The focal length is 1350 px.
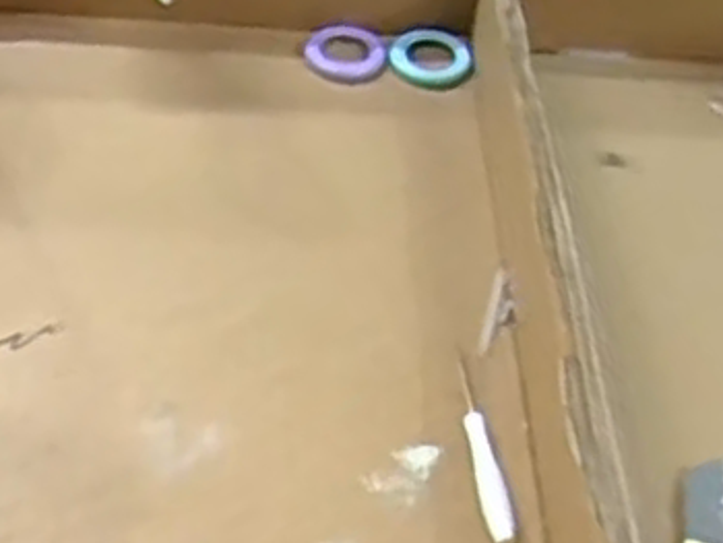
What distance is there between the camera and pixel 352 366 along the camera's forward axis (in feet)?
1.672

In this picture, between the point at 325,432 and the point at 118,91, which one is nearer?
the point at 325,432

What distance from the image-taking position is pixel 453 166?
1.923 ft

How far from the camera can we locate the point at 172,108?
0.582m

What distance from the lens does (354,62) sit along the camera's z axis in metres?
0.623

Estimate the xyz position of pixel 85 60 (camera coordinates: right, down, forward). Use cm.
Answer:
(-12.4, -9.5, 59.9)

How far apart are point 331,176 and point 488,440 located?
144 millimetres

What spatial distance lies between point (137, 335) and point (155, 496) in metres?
0.068

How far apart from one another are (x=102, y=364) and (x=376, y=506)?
11.4 cm

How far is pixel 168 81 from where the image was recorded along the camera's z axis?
59.7 cm

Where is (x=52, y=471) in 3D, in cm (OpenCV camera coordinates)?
(-10.7, 6.9, 46.7)

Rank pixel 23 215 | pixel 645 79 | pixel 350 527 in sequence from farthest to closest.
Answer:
pixel 645 79, pixel 23 215, pixel 350 527

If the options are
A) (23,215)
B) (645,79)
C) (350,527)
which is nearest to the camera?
(350,527)

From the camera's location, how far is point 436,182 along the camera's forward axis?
579 mm

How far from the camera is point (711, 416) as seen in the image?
20.57 inches

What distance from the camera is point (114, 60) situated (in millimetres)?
601

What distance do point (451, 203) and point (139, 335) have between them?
0.148 metres

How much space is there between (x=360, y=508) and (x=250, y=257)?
0.389 ft

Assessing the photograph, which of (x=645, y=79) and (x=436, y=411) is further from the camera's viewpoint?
(x=645, y=79)

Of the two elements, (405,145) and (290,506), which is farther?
(405,145)

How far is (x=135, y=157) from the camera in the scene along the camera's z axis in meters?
0.561

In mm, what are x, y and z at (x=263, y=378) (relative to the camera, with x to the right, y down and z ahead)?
(-36, 39, 498)

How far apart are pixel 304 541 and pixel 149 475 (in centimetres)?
5.9
